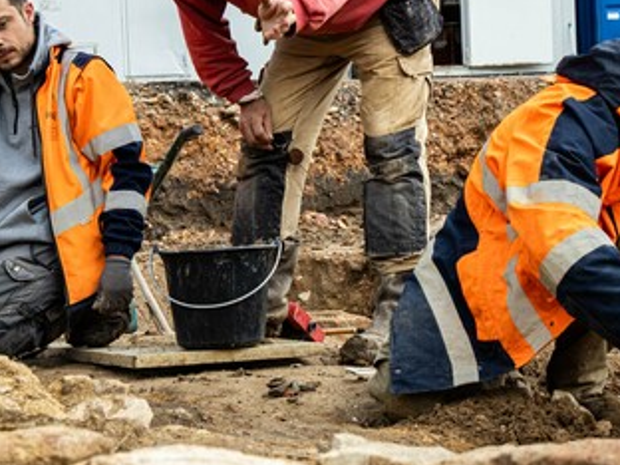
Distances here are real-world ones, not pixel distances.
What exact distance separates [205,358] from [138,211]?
0.53 metres

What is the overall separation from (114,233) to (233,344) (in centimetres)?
54

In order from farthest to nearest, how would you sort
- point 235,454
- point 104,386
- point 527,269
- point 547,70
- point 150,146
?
point 547,70, point 150,146, point 104,386, point 527,269, point 235,454

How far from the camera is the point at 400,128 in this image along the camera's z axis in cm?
521

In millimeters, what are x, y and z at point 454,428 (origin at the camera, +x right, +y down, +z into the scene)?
(359, 488, 3897)

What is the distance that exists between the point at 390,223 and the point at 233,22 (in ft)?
28.0

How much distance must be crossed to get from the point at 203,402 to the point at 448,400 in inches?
31.2

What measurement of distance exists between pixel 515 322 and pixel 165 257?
62.3 inches

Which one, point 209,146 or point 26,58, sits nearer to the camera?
point 26,58

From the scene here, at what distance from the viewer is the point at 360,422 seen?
164 inches

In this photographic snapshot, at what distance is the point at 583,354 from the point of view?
424 cm

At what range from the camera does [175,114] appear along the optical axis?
1032 centimetres

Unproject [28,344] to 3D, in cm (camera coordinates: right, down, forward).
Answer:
(-95, 38, 523)

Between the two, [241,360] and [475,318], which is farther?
[241,360]

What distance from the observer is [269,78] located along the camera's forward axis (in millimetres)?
5416

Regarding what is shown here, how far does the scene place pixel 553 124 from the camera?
3.61 m

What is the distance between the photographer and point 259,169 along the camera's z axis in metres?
5.38

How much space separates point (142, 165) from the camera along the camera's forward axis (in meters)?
5.06

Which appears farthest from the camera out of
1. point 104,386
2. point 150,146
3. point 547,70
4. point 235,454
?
point 547,70

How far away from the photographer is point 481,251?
3.87 meters

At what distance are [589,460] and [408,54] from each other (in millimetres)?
2941

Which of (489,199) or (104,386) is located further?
(104,386)

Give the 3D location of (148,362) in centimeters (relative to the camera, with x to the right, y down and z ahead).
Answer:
(-52, 41, 493)
